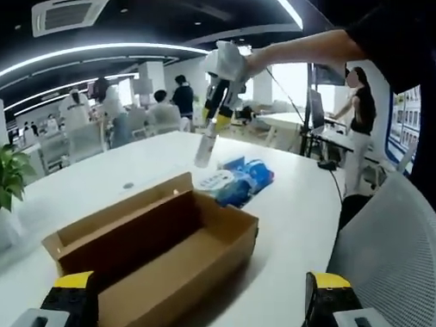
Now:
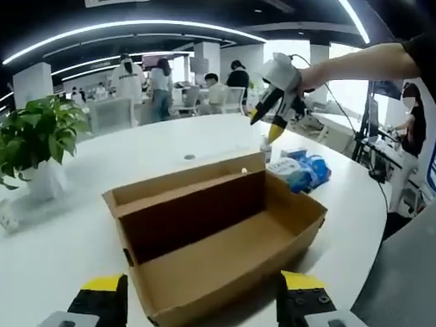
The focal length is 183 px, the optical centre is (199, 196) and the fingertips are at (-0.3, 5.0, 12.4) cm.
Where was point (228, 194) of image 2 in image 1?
[162, 218]
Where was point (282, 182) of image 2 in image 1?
[210, 198]
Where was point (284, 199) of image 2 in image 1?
[216, 214]
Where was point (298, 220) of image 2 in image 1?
[233, 232]
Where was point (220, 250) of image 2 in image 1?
[160, 272]
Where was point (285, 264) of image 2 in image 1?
[224, 277]
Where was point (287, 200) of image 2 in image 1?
[218, 214]
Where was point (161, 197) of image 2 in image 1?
[100, 231]
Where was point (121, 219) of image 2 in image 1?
[61, 261]
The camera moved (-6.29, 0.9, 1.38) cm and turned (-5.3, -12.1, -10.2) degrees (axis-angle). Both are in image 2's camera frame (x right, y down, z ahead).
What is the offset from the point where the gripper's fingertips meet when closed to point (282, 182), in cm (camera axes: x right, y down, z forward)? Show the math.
In image 1: (210, 198)
Lens distortion: too large to triangulate
Depth ~ 31.7 cm
Right of the camera ~ 15.6 cm
Down from the camera ~ -2.8 cm
From the fingertips = (right, down, depth) - fingertips = (15.6, -2.8, 31.7) - (-0.3, 5.0, 12.4) = (15.9, -7.8, 19.3) cm
Between the fingers? no
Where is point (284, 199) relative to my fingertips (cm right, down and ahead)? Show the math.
In image 1: (216, 214)
Lens distortion: too large to triangulate
Depth ~ 32.3 cm
Right of the camera ~ 16.4 cm
Down from the camera ~ 0.4 cm
From the fingertips = (right, down, depth) - fingertips = (16.4, 0.4, 32.3) - (-0.3, 5.0, 12.4) = (16.7, -4.6, 19.9) cm
Between the fingers? no
